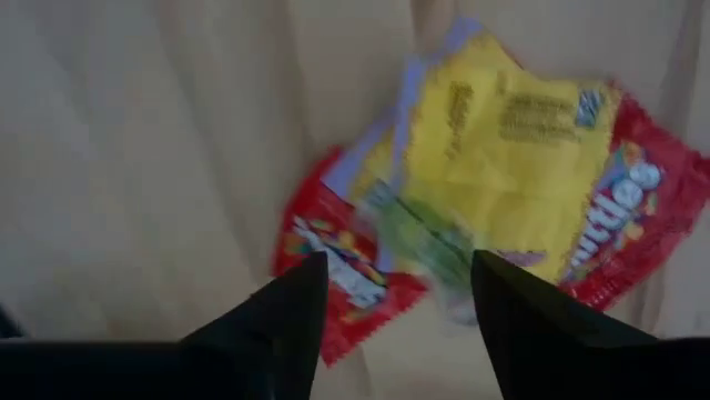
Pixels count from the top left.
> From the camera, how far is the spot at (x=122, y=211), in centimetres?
16.5 cm
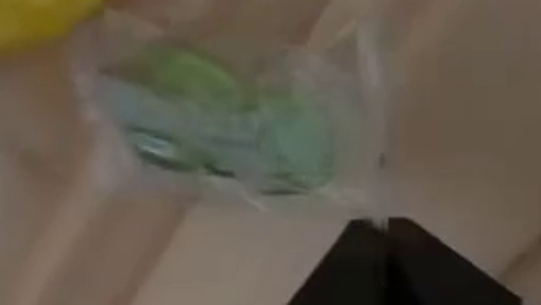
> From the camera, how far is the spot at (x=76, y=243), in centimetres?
14.6 cm
